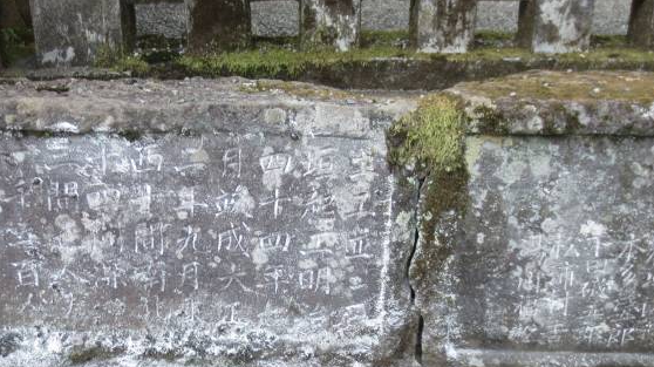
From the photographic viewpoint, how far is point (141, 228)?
7.83ft

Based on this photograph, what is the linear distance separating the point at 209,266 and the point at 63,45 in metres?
1.17

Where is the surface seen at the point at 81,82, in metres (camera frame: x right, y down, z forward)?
(-0.84, -0.34, 2.50)

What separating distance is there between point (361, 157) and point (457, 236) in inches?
16.1

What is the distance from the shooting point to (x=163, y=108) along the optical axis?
226 cm

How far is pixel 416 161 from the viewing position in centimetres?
235

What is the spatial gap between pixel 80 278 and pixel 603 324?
175 cm

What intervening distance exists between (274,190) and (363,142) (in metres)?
0.32

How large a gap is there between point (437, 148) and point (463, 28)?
0.89 m

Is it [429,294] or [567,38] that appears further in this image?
[567,38]

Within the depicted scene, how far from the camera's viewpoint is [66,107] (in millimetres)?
2244

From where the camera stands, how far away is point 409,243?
244cm

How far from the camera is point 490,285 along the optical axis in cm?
249

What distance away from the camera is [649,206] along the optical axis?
2.40 m

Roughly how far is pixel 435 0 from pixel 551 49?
1.71ft

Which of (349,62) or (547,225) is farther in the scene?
(349,62)

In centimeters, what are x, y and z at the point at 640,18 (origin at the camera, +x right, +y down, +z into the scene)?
(130, -68, 318)

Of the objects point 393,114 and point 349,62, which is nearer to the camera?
point 393,114

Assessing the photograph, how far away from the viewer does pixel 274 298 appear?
2.49 metres

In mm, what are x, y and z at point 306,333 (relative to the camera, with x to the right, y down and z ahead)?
(-72, 512, 2526)

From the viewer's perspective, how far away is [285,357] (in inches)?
100
